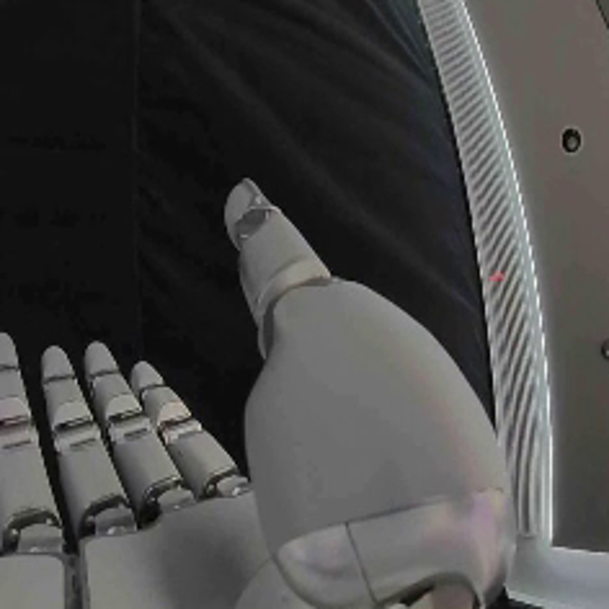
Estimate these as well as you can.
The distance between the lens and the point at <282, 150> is seven hundred fifty-two millimetres.
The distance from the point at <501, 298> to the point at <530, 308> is one hundred thirteen millimetres.
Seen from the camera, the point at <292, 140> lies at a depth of seven hundred seventy-four millimetres.
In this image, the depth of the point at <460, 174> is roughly one thousand three hundred ten millimetres.
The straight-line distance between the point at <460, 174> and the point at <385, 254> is six hundred forty-three millimetres.
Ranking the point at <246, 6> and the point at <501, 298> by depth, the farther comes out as the point at <501, 298>.
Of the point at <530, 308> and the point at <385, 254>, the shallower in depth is the point at <385, 254>.
